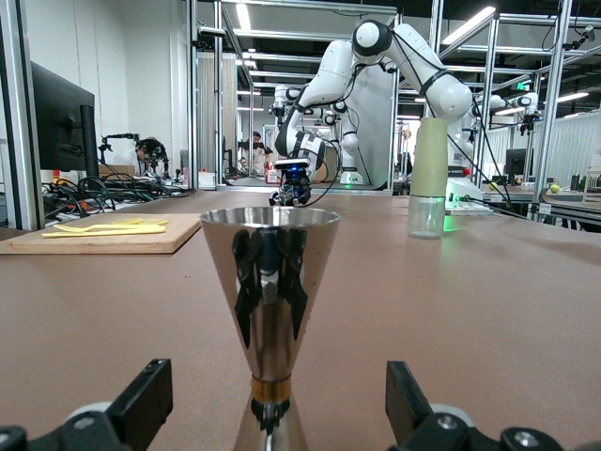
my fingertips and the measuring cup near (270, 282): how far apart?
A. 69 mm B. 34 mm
A
